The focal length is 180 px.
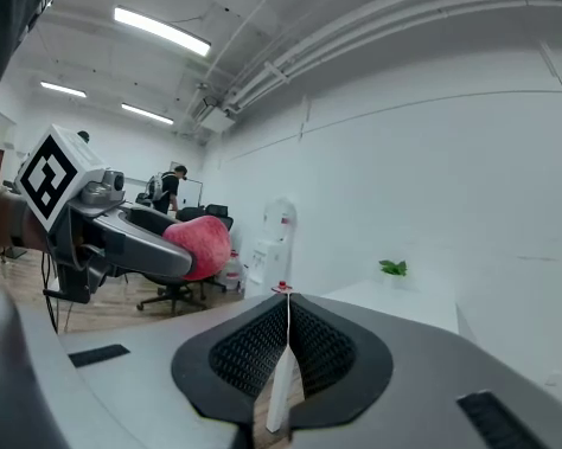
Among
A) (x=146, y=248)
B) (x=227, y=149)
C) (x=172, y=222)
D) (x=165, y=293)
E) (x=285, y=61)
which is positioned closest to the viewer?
(x=146, y=248)

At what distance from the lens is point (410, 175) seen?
1.012 metres

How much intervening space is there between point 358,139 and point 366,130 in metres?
0.099

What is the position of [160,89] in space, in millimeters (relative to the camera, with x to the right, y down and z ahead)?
(-2427, -2551, 2603)

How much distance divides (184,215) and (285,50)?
233.3cm

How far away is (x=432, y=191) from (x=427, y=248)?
36.6 centimetres

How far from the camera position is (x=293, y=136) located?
194.3 centimetres

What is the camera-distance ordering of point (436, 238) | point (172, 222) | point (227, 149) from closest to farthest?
point (172, 222), point (436, 238), point (227, 149)

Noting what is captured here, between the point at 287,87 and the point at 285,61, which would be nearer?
the point at 285,61

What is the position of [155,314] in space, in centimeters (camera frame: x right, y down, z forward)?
(-120.1, 88.1, 148.3)

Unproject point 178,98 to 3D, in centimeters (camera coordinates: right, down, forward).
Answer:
(-216.9, -250.8, 292.3)

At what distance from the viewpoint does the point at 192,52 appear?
5.963ft

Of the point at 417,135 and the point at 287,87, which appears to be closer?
the point at 417,135

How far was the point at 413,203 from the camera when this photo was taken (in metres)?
1.001

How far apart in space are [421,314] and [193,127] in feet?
16.001

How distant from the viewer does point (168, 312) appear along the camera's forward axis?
1581mm

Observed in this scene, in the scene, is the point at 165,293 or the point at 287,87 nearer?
the point at 165,293

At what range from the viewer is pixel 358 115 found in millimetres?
1324

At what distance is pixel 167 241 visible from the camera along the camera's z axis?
157mm

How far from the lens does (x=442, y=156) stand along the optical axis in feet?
2.757

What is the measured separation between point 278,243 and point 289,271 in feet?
1.081

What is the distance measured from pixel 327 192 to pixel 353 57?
1.570 m

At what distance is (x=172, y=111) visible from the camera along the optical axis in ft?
10.708
